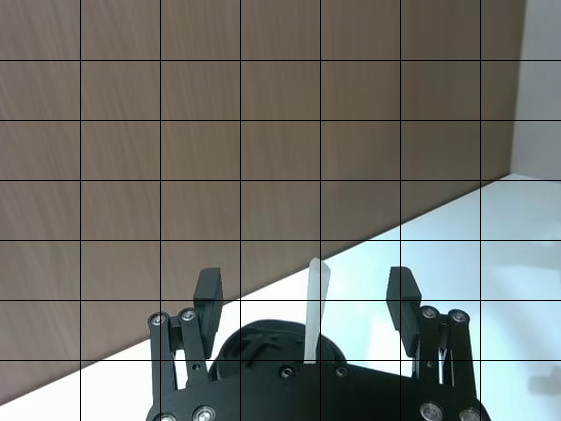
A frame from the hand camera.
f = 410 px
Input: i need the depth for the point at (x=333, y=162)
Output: 52.3 centimetres
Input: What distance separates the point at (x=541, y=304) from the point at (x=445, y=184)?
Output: 28.5 centimetres
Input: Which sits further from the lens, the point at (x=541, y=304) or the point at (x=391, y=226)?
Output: the point at (x=391, y=226)
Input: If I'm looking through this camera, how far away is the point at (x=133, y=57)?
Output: 35.8 centimetres
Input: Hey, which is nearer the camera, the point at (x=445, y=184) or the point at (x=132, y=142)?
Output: the point at (x=132, y=142)
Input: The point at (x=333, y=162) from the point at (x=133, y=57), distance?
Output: 27.0 centimetres
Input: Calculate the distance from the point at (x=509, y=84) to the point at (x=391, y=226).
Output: 33.8 centimetres
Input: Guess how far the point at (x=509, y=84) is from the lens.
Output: 68.6 centimetres
